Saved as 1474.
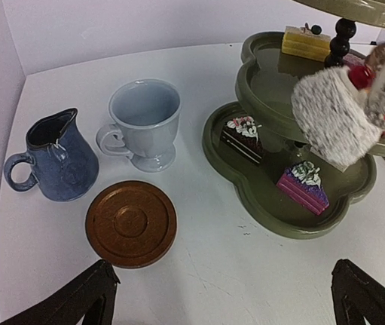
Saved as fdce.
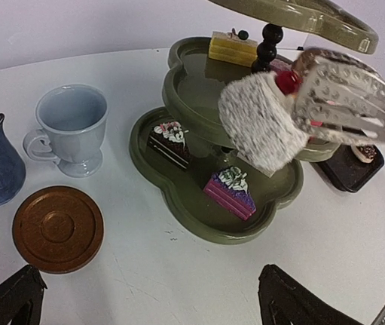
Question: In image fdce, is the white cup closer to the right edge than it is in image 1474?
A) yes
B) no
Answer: B

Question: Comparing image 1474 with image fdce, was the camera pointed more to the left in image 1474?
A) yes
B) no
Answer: A

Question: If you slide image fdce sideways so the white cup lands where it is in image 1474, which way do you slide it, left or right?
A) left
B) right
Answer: B

